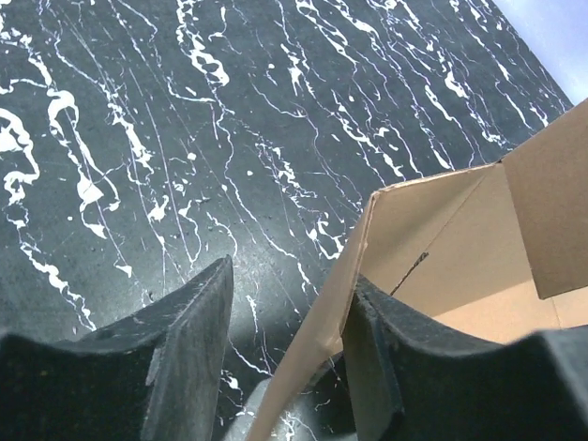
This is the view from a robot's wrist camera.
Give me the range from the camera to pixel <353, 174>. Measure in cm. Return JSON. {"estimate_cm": 35.2}
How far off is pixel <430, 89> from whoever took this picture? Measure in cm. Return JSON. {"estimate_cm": 45.2}
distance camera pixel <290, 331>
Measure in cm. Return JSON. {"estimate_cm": 27.3}
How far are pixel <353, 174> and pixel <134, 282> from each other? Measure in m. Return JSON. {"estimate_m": 0.214}
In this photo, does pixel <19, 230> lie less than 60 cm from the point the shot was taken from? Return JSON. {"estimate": true}
